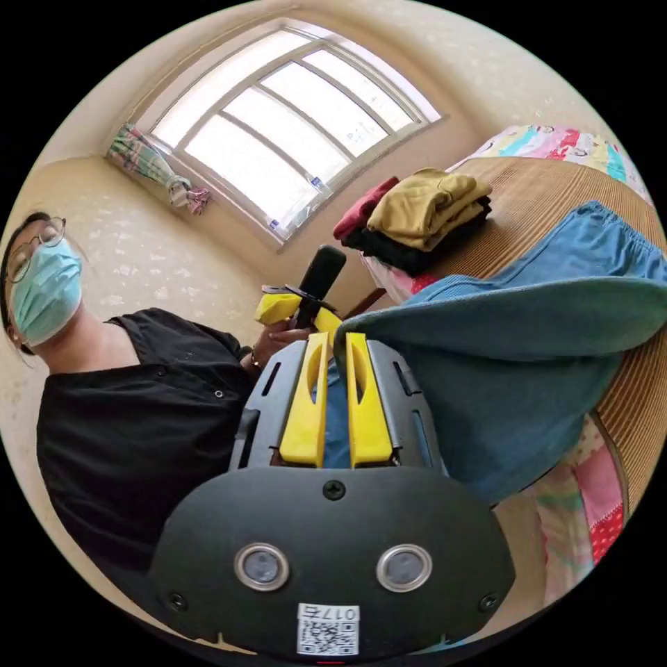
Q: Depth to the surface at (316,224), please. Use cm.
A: Approximately 128.1 centimeters.
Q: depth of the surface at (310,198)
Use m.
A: Approximately 1.265 meters.
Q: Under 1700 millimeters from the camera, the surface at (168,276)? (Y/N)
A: Y.
